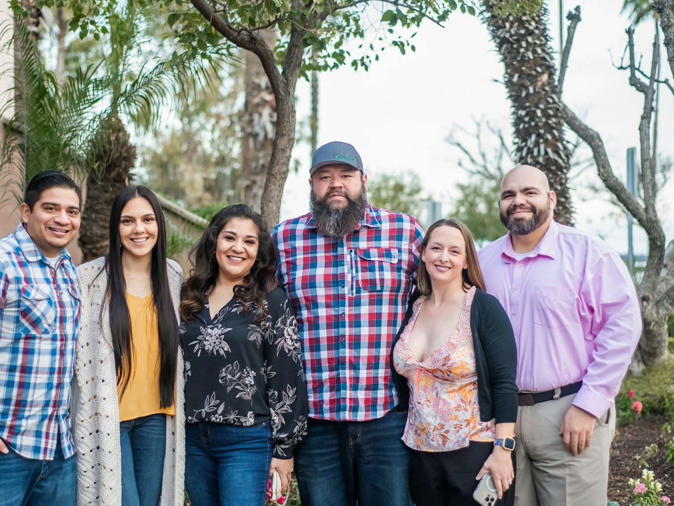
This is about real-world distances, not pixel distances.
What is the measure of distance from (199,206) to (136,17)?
795 centimetres

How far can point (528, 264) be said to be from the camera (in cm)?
380

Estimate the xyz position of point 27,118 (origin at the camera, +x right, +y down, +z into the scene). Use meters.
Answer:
(-3.02, -1.32, 7.37)

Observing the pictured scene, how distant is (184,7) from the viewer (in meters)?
6.60

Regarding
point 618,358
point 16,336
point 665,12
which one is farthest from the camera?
point 665,12

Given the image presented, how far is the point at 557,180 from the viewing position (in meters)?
9.85

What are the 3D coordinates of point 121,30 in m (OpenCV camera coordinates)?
(-1.99, -2.05, 7.03)

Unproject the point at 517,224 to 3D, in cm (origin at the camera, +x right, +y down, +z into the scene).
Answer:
(88, -14, 378)

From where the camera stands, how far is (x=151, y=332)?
11.2ft

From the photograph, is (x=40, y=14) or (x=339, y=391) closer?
(x=339, y=391)

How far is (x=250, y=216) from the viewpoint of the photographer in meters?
3.62

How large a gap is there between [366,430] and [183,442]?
2.76 ft

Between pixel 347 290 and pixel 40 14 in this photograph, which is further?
pixel 40 14

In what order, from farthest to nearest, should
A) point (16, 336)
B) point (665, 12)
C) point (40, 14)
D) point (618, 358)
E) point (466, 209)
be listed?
point (466, 209)
point (40, 14)
point (665, 12)
point (618, 358)
point (16, 336)

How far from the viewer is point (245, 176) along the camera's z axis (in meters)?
9.32

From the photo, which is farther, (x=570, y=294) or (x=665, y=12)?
(x=665, y=12)

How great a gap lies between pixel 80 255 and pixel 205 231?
6.88 meters

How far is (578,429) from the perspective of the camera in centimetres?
348

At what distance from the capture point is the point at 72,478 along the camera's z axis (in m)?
3.21

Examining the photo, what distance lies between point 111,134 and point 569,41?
4.87m

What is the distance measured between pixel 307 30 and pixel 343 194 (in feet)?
5.68

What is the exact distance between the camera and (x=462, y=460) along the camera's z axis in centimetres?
337

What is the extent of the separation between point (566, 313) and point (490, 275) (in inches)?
17.0
